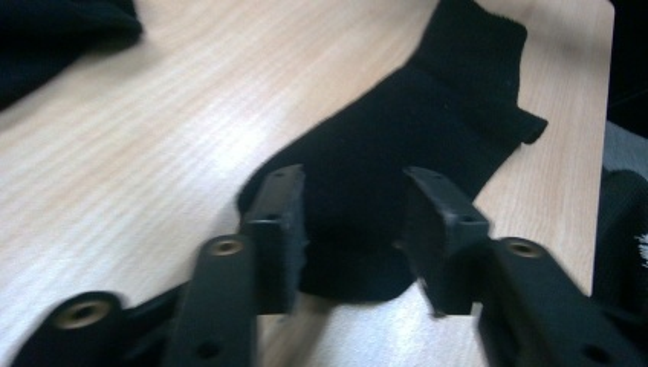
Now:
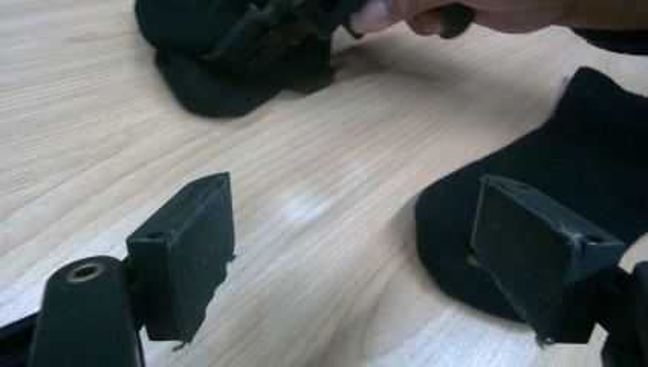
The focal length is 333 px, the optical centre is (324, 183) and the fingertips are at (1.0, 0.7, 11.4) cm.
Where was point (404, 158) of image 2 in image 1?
[242, 129]
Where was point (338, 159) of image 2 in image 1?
[154, 146]
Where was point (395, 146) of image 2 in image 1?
[229, 115]
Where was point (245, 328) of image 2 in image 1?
out of view
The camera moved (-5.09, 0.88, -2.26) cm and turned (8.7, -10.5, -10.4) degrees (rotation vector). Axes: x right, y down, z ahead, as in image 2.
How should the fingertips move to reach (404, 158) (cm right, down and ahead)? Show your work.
Same point in image 1: (242, 129)
Lens distortion: small
Corrected for the turn = (242, 129) rotated by (-8.7, 10.5, 10.4) degrees = (311, 173)
Parallax in x = 311 - 404 = -93 px
Pixels from centre = 311 - 324 = -13 px
Depth = (focal length * move right - pixels from centre * move ahead) / parallax = (333 * (-5.09) - (-13) * (-2.26)) / (-93) = (-1694.97 - 29.38) / (-93) = -1724.35 / (-93) = 18.5 cm
Right of the camera = (x - centre x) * depth / focal length = (404 - 324) * 18.5 / 333 = 4.4 cm
Down from the camera = (y - centre y) * depth / focal length = (158 - 183) * 18.5 / 333 = -1.4 cm
From the fingertips = (right, down, depth) - fingertips = (4.4, -1.4, 18.5) - (1.0, 0.7, 11.4) = (3.4, -2.1, 7.1) cm
Would closing now pinch that exact spot? no
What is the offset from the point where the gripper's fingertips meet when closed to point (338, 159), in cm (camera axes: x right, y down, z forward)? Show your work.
Same point in image 1: (154, 146)
Lens distortion: small
Corrected for the turn = (154, 146) rotated by (-8.7, 10.5, 10.4) degrees = (230, 175)
Parallax in x = 230 - 338 = -108 px
Pixels from centre = 230 - 324 = -94 px
Depth = (focal length * move right - pixels from centre * move ahead) / parallax = (333 * (-5.09) - (-94) * (-2.26)) / (-108) = (-1694.97 - 212.44) / (-108) = -1907.41 / (-108) = 17.7 cm
Right of the camera = (x - centre x) * depth / focal length = (338 - 324) * 17.7 / 333 = 0.7 cm
Down from the camera = (y - centre y) * depth / focal length = (159 - 183) * 17.7 / 333 = -1.3 cm
From the fingertips = (right, down, depth) - fingertips = (0.7, -1.3, 17.7) - (1.0, 0.7, 11.4) = (-0.3, -2.0, 6.3) cm
Would closing now pinch that exact spot? no
